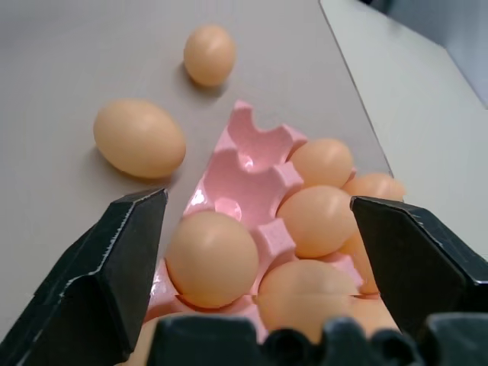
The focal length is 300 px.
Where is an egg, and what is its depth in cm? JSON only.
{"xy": [212, 258], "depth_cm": 12.1}
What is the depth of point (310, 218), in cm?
16.2
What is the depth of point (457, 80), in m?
0.639
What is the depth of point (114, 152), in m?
0.150
